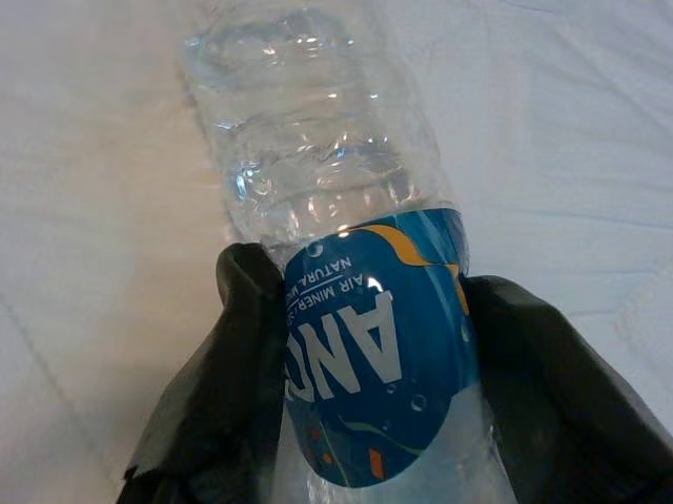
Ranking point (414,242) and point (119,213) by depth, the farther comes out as point (119,213).
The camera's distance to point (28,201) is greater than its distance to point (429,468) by 29 mm.
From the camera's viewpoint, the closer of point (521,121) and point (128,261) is point (128,261).
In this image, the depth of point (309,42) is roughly 117 mm.
